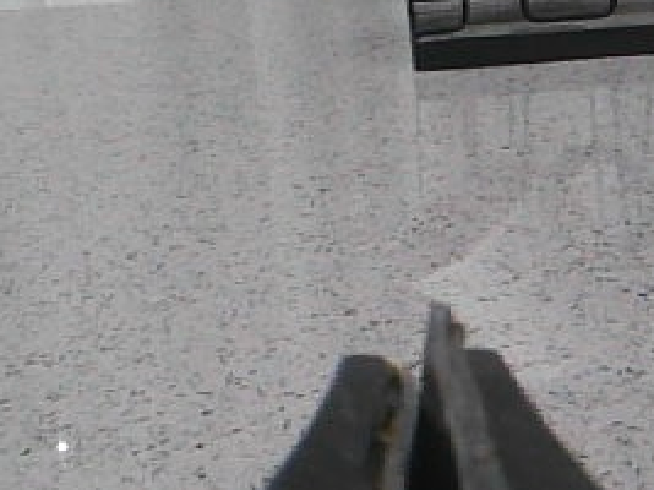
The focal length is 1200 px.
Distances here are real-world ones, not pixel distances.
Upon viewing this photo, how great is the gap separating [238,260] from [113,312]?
45 millimetres

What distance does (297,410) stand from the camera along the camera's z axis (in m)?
0.304

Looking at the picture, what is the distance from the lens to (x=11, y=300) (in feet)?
1.229

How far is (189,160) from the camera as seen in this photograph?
471 mm

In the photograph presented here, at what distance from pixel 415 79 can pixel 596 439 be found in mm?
286

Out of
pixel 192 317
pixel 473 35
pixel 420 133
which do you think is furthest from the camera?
pixel 473 35

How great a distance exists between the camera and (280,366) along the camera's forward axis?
324 mm

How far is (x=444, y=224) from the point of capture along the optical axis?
0.395m

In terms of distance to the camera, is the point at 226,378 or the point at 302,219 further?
the point at 302,219

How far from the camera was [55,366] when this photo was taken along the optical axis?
33.5 cm

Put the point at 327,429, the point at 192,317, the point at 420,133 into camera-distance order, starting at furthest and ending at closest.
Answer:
1. the point at 420,133
2. the point at 192,317
3. the point at 327,429

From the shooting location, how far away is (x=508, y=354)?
0.316 meters

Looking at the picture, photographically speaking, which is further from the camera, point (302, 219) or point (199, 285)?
point (302, 219)

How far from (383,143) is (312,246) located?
0.303 feet

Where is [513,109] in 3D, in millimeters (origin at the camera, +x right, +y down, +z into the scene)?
(76, -56, 489)

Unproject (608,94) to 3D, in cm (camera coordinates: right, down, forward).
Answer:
(11.8, -6.3, 49.7)

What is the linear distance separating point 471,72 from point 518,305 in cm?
22.3

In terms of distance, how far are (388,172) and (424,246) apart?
0.065 m

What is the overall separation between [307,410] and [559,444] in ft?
0.696

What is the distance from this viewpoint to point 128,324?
0.353m

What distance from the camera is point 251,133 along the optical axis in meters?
0.494

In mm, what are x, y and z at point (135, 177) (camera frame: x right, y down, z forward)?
(-72, -26, 459)

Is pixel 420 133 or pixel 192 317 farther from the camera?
pixel 420 133
